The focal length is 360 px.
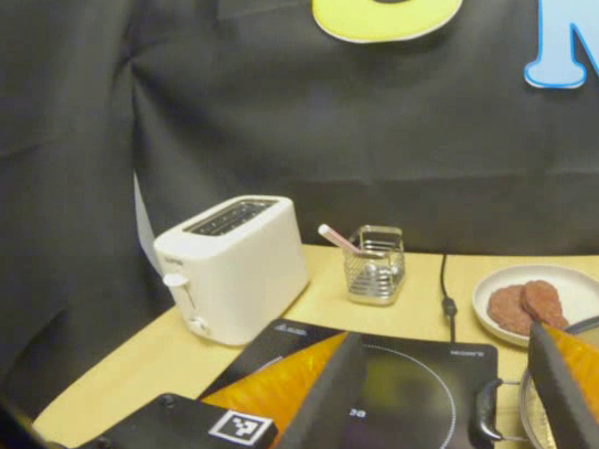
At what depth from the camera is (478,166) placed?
554mm

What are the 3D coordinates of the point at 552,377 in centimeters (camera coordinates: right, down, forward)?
(7.7, 6.5, 8.7)

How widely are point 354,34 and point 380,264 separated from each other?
0.470 m

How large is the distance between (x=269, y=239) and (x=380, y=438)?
1.126 feet

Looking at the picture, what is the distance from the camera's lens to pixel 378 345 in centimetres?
36.1

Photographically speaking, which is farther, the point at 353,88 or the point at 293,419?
the point at 353,88

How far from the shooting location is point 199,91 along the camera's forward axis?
0.742 meters

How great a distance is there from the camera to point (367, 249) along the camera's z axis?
0.588 m

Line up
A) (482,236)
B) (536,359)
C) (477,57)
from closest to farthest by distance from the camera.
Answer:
(536,359) < (477,57) < (482,236)

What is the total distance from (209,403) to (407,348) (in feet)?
0.977

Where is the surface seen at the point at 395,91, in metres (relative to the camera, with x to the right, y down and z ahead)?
(0.160, -0.272, 0.573)

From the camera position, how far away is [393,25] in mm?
528

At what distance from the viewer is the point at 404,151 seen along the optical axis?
60.7 cm

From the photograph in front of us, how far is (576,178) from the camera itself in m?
0.469

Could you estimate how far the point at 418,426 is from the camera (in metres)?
0.248

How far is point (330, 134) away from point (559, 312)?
1.742 ft

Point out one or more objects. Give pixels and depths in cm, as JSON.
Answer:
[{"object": "induction cooktop", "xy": [394, 429], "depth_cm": 25.3}]

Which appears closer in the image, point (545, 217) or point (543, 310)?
point (543, 310)
